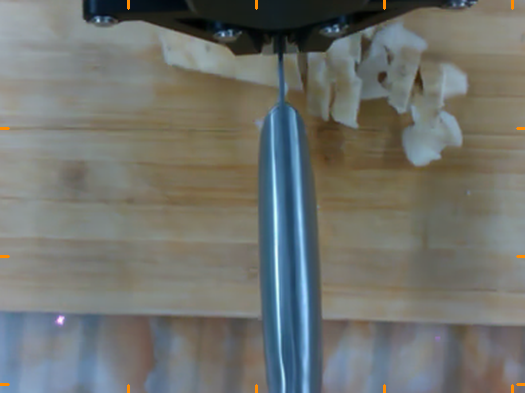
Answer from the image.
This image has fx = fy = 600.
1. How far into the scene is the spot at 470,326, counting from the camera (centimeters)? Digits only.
33.3
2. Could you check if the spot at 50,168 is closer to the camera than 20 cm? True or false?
false
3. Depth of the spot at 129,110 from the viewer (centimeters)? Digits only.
31.6
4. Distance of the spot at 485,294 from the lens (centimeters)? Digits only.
31.5
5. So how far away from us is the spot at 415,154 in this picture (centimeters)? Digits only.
30.4
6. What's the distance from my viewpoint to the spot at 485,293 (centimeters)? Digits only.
31.5
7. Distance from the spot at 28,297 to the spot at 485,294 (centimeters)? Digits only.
23.8
